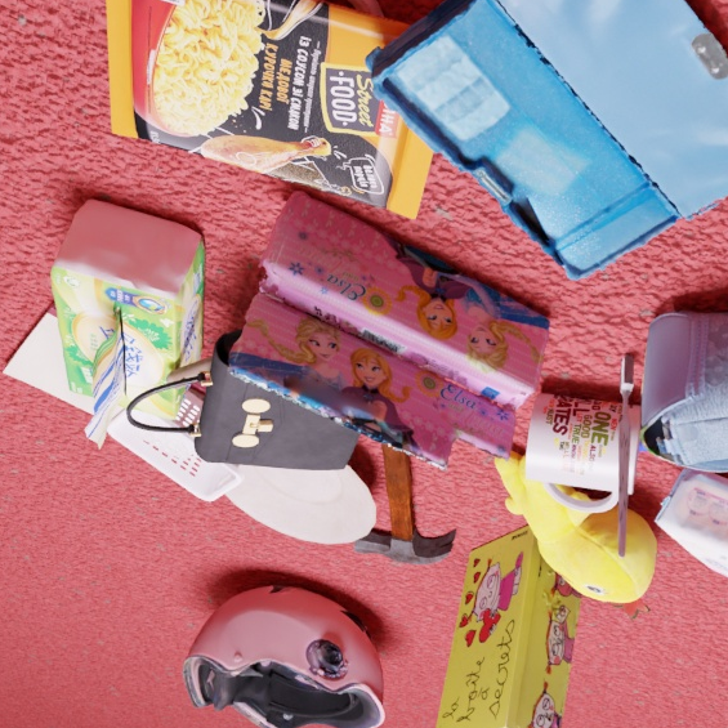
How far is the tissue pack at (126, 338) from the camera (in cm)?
98.0
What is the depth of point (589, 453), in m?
0.976
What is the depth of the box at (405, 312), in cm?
87.5
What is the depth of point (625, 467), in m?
0.897
